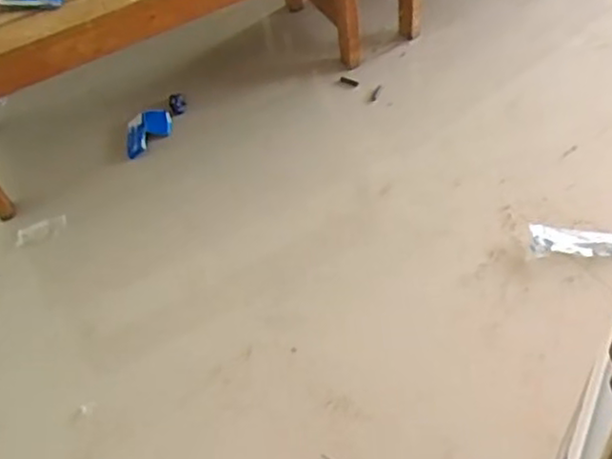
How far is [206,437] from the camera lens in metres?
1.229

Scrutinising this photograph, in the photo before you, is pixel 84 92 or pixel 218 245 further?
pixel 84 92

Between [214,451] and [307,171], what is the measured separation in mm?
777

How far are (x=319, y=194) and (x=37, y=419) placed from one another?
824 millimetres

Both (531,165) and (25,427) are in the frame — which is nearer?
(25,427)

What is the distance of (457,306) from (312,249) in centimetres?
44.6

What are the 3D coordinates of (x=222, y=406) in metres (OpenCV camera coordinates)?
(-0.156, 0.330, 1.270)

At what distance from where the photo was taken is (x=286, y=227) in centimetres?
171.6

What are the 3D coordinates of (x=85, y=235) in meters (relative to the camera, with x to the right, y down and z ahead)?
(-0.537, 0.015, 1.663)

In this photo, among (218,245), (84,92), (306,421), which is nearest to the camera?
(306,421)

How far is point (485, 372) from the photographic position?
1245 millimetres

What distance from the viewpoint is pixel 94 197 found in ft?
5.572

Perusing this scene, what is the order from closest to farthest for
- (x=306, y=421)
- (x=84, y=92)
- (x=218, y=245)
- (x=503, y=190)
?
(x=306, y=421), (x=503, y=190), (x=218, y=245), (x=84, y=92)

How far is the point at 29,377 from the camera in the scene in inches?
58.75

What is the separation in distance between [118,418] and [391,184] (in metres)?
0.780

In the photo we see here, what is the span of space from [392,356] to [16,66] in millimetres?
968

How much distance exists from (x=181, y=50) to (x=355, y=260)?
959mm

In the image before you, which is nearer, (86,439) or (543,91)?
(86,439)

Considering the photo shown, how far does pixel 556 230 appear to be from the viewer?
1.406 meters

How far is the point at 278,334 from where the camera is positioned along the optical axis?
1.366 metres

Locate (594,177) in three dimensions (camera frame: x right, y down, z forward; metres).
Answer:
(0.642, -0.115, 1.505)

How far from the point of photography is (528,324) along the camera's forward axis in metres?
1.308

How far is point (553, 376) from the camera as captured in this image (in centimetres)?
121.1
